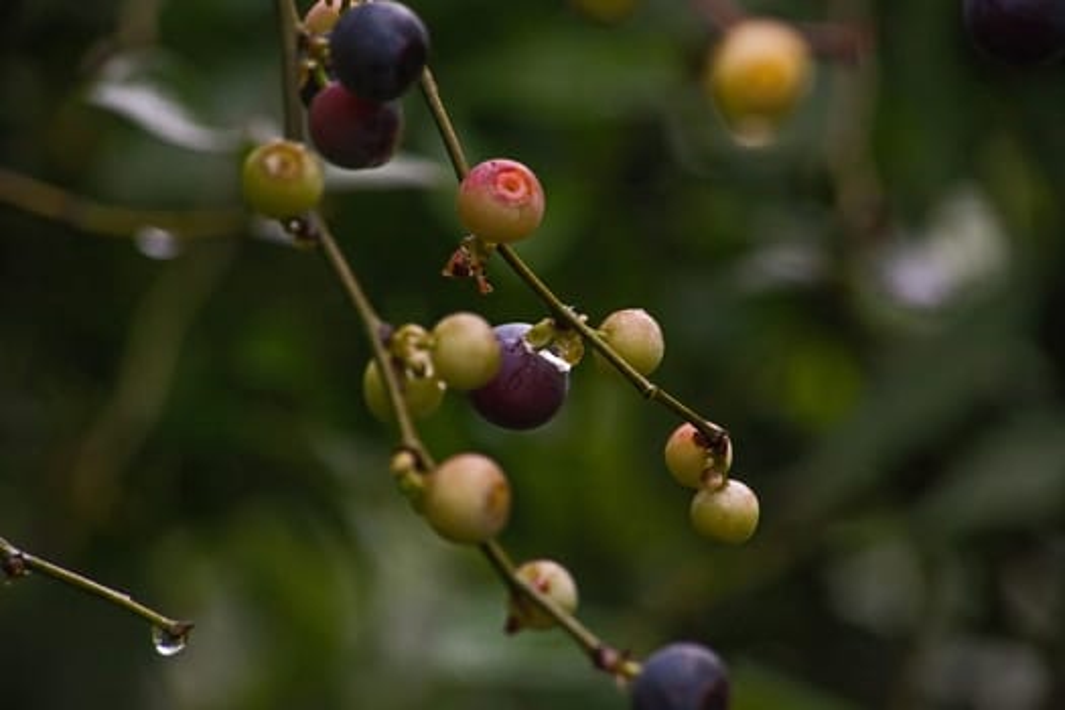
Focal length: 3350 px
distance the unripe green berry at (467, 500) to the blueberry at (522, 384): 1.1 in
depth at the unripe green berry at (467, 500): 10.0 in
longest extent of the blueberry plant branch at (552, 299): 1.5 in
